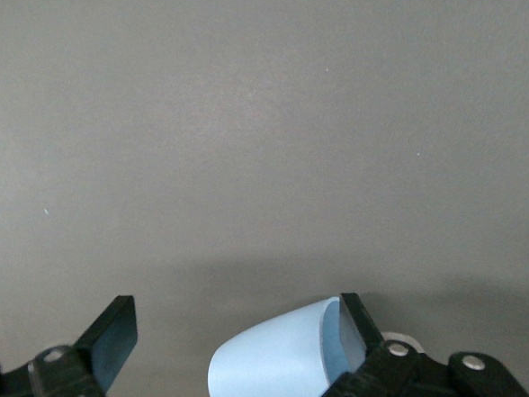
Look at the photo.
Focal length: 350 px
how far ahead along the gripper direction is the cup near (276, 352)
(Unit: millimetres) Close to 43 millimetres.
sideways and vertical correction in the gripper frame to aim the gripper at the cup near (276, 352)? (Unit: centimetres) The gripper should go 2.0 centimetres right and 4.3 centimetres down.
